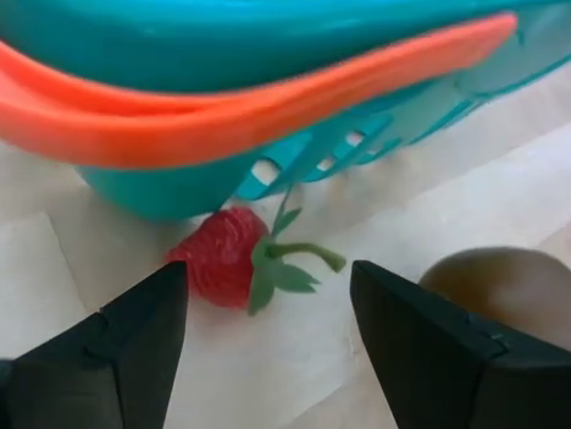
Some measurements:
remaining fingertip advance to the strawberry at [219, 254]? A rough figure will do. 1 centimetre.
Is the strawberry at [219, 254] sitting left or right of the fingertips? Left.
